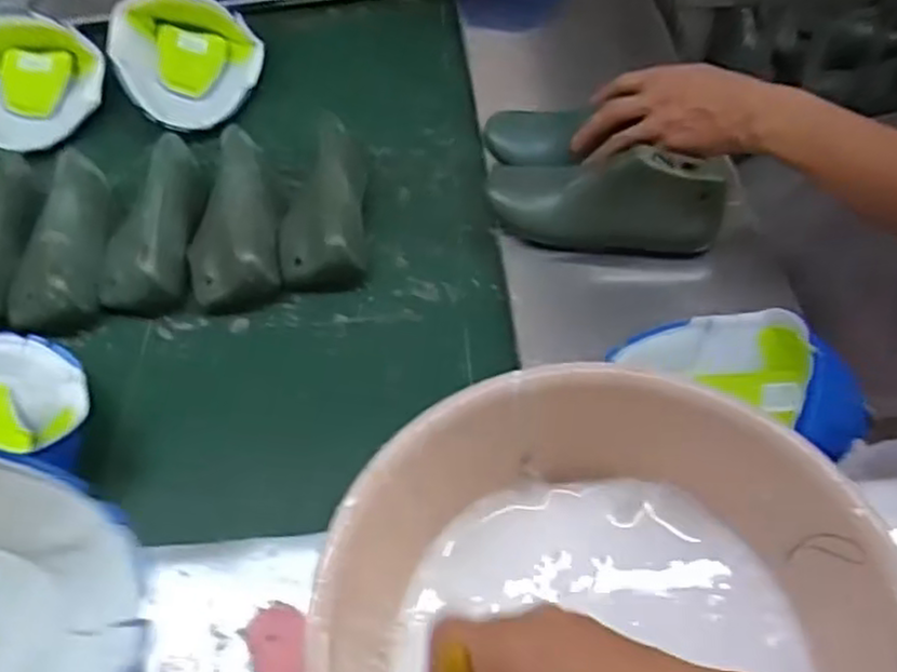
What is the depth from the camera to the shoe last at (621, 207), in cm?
69.9
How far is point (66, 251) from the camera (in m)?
0.745
